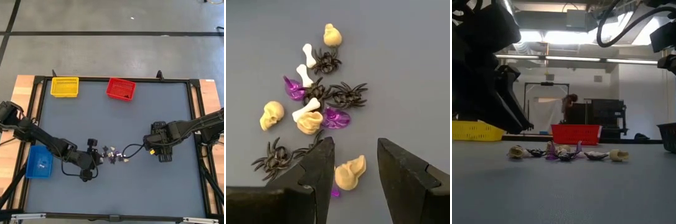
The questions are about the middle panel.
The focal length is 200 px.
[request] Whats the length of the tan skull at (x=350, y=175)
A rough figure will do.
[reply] Roughly 2 cm.
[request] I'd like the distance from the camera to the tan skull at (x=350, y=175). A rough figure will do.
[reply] Roughly 12 cm.
